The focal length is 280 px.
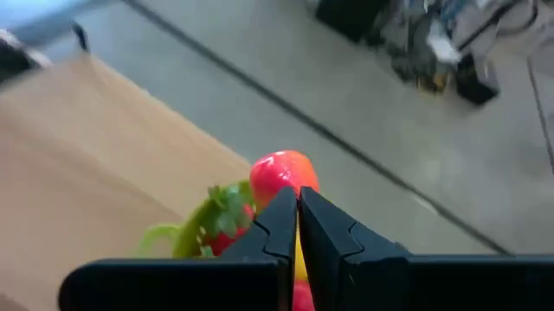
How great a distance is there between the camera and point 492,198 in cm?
212.1

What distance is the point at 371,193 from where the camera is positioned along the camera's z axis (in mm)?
1720

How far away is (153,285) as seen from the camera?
0.115 ft

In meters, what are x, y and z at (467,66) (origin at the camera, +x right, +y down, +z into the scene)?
(1.882, -0.851, 2.741)

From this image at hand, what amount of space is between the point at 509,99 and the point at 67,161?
4033 mm

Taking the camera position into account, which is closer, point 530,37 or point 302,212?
point 302,212

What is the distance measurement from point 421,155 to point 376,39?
1.197 meters

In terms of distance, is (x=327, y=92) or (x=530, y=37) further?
(x=530, y=37)

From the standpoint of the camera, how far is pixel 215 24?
1.984 metres

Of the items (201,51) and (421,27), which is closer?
(201,51)

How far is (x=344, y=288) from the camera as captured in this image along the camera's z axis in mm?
57

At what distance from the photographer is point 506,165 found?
2425 millimetres

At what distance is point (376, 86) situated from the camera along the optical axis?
2.296 m

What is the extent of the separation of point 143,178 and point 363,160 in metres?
1.731

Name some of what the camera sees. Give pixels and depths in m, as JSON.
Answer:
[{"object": "red berry", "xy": [285, 174], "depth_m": 0.126}]

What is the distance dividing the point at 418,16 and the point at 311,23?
1248mm

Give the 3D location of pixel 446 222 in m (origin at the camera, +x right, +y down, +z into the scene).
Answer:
(1.112, 0.448, 1.820)

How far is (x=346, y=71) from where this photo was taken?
2263 millimetres
